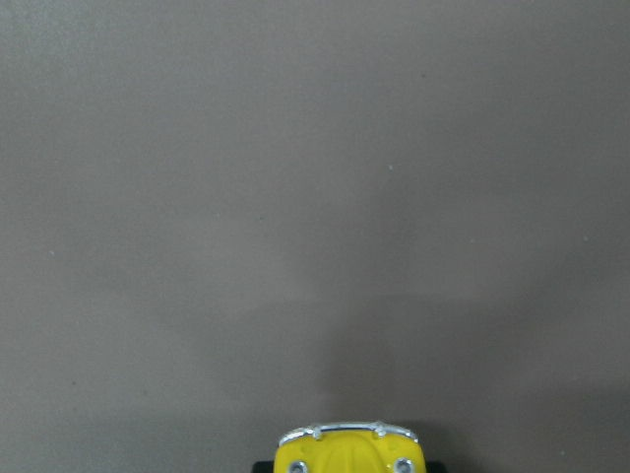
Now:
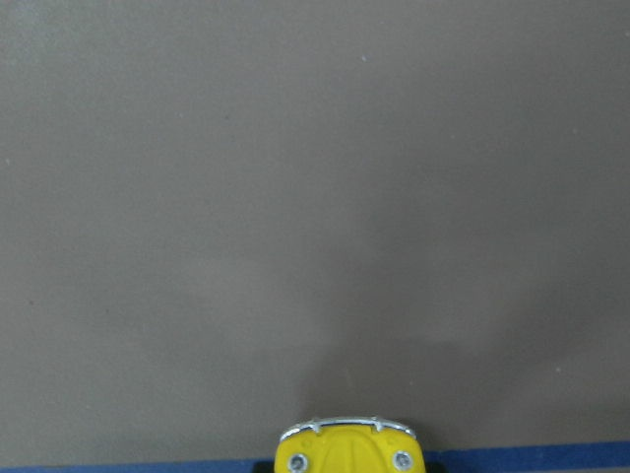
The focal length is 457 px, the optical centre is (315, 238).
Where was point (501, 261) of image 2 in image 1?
[518, 362]
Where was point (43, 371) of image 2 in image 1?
[80, 456]
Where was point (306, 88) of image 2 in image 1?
[336, 197]
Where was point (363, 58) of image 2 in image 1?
[391, 170]
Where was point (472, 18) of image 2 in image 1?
[496, 133]
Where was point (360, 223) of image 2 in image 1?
[385, 325]
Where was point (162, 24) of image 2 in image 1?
[198, 134]
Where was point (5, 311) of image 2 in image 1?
[44, 401]
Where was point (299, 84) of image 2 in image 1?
[329, 194]
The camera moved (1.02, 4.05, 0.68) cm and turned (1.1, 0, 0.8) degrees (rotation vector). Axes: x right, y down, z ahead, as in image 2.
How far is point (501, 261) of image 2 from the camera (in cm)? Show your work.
Match in image 1: (518, 362)
Lens distortion: small
Corrected for the turn = (518, 362) rotated by (-1.1, 0, -0.8) degrees = (521, 369)
Parallax in y = 369 - 261 = 108 px
Pixels from centre = 369 - 238 = 131 px
Depth = (focal length * move down - pixels from centre * move ahead) / parallax = (457 * 4.05 - 131 * 0.68) / 108 = (1850.85 - 89.08) / 108 = 1761.77 / 108 = 16.3 cm
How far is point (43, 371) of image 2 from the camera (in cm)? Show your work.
Match in image 1: (80, 456)
Lens distortion: small
Corrected for the turn = (80, 456) rotated by (-1.1, 0, -0.8) degrees = (81, 470)
Parallax in y = 470 - 371 = 99 px
Pixels from centre = 470 - 238 = 232 px
Depth = (focal length * move down - pixels from centre * move ahead) / parallax = (457 * 4.05 - 232 * 0.68) / 99 = (1850.85 - 157.76) / 99 = 1693.09 / 99 = 17.1 cm
